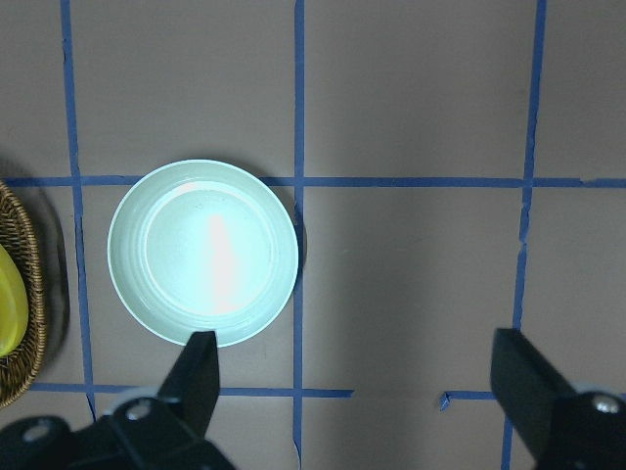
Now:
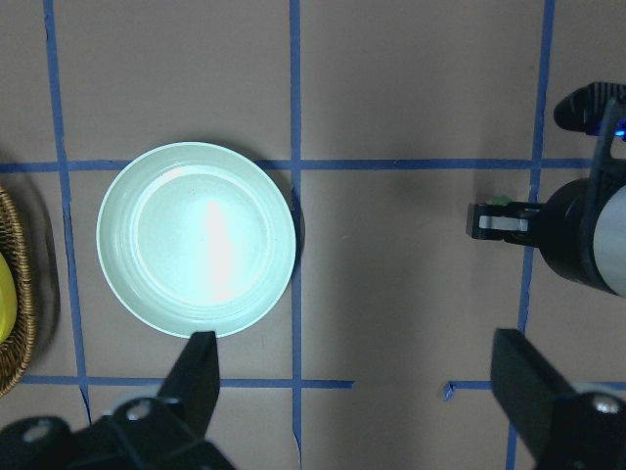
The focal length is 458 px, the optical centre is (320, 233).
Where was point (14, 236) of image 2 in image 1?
[28, 247]
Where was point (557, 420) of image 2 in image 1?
on the gripper
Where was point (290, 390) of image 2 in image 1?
[290, 399]
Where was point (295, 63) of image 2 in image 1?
[299, 85]
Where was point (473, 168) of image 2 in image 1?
[468, 186]
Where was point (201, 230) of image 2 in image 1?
[208, 243]
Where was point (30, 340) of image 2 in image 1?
[41, 347]
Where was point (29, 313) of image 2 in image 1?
[41, 322]
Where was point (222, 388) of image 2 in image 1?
[224, 395]
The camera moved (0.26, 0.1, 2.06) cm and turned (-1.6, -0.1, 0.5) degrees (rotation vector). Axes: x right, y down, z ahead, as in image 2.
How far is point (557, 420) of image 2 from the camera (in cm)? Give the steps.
Same point in image 1: it moves with the camera, so can't triangulate
Depth: about 10.8 cm
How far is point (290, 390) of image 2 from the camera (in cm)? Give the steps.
Same point in image 1: (290, 399)
Lens distortion: small
Without the rotation = (290, 399) rotated by (1.6, 0.1, -0.5) degrees = (292, 385)
Parallax in y = 385 - 390 = -5 px, too small to triangulate
Depth: about 50.4 cm
